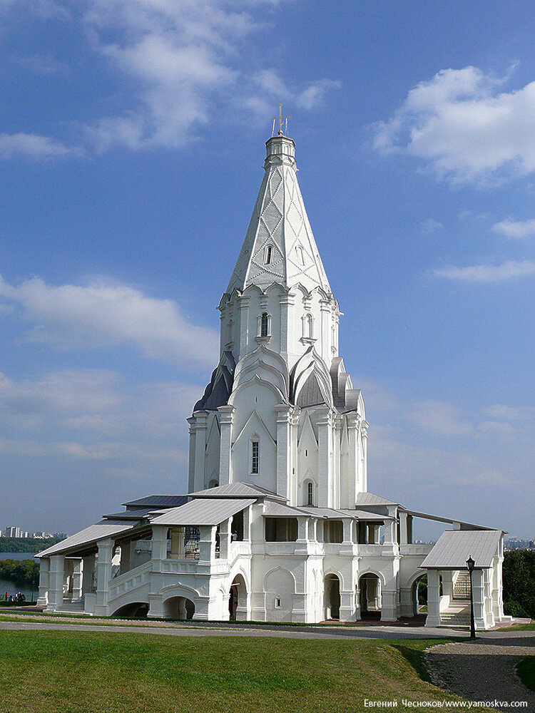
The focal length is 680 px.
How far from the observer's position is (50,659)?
1280cm

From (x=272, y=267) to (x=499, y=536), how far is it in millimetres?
18402

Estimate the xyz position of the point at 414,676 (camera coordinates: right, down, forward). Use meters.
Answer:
(2.92, 6.38, 13.61)

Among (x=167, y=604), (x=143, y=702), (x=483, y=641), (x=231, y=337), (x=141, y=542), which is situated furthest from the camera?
(x=231, y=337)

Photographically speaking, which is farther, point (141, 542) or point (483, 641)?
point (141, 542)

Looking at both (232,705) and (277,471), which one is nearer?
(232,705)

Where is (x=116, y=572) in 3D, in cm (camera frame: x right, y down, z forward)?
(-715, 1027, 3234)

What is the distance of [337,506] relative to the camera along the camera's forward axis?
36.2 meters

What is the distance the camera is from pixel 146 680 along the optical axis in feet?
38.6

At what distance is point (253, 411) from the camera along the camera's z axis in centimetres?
3562

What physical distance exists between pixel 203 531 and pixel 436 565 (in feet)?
32.9

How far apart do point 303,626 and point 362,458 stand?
15.9 meters

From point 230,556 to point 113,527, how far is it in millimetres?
5920

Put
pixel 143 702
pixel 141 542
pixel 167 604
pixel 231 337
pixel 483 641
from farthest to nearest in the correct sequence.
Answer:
pixel 231 337, pixel 141 542, pixel 167 604, pixel 483 641, pixel 143 702

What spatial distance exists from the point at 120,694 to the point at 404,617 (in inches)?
976

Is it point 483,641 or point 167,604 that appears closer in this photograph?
point 483,641

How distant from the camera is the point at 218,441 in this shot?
37094mm

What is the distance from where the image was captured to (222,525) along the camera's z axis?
27.8 m

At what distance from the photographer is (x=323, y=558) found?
107 feet

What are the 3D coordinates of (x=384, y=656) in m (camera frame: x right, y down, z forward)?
(2.57, 6.57, 14.93)

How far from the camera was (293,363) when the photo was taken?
121 ft

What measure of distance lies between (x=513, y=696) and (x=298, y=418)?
23903 millimetres

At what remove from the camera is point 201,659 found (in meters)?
13.3
